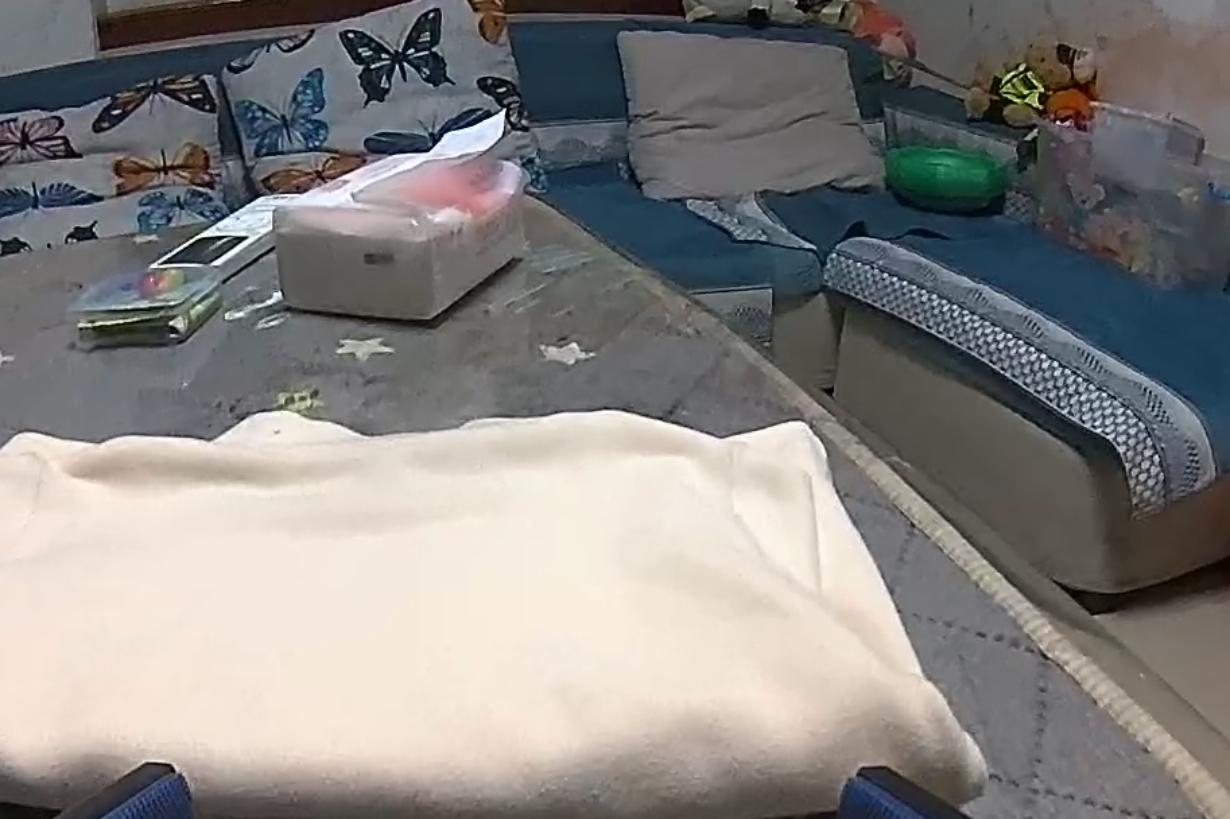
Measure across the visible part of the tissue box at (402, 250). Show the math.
True span ≈ 6.9 cm
Edge pixels: (397, 175), (407, 320)
Apparent span = √((407 - 397)² + (320 - 175)²) = 145 px
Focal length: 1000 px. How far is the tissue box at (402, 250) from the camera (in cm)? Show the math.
Distance = focal length × true span / apparent span = 1000 × 6.9 / 145 = 47.6 cm
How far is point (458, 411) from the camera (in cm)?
37.6
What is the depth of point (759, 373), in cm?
40.6
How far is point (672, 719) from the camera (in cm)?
19.1
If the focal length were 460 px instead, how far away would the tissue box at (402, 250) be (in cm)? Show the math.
Distance = focal length × true span / apparent span = 460 × 6.9 / 145 = 21.9 cm
